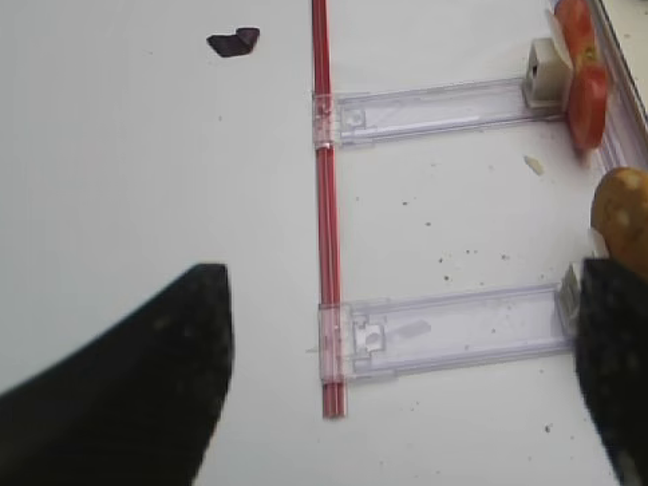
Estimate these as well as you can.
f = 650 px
(1) Measure the gap from the fingertips to the tomato slice at pixel (x=588, y=98).
Solution: Estimated at 25.1 cm.
